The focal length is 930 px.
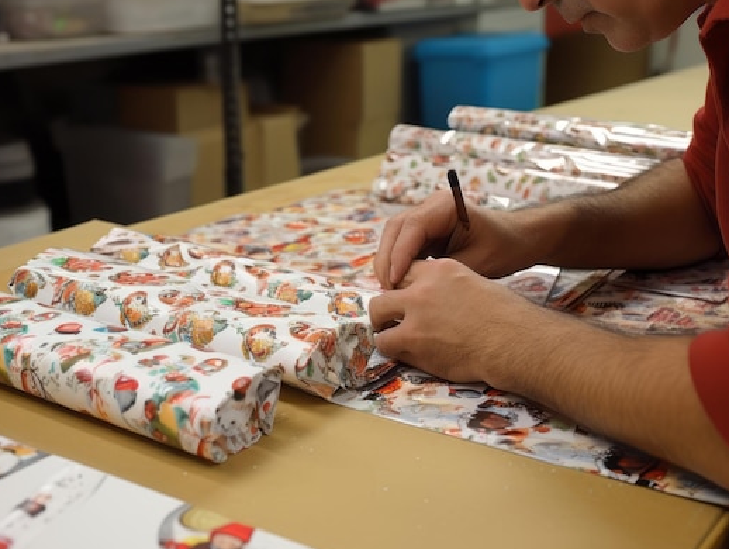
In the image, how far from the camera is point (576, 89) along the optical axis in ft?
14.3

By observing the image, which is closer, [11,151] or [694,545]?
[694,545]

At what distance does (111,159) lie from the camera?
2.56m

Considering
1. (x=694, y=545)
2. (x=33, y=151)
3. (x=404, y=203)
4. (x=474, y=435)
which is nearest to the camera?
(x=694, y=545)

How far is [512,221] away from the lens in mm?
1129

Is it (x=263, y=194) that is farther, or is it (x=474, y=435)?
(x=263, y=194)

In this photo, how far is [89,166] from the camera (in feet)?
8.58

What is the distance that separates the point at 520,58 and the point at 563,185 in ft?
6.92

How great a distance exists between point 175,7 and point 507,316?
1.76m

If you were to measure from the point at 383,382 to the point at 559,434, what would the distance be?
18 cm

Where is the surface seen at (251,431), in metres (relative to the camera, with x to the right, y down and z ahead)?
(-0.09, 0.13, 0.75)

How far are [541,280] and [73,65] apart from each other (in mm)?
2062

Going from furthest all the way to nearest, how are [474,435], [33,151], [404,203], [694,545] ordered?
[33,151]
[404,203]
[474,435]
[694,545]

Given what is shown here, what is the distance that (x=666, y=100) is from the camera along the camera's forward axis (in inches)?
85.0

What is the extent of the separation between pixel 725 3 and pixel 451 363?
386 mm

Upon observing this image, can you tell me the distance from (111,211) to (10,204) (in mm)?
475

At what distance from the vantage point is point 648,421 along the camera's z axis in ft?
2.31

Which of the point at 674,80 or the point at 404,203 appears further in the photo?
the point at 674,80

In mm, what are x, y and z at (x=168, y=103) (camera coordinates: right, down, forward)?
(-531, -463, 2512)

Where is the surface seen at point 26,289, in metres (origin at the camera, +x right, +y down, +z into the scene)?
(-0.35, 0.02, 0.97)

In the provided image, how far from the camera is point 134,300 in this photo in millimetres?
897

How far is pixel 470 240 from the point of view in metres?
1.10

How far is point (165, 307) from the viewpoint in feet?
2.91
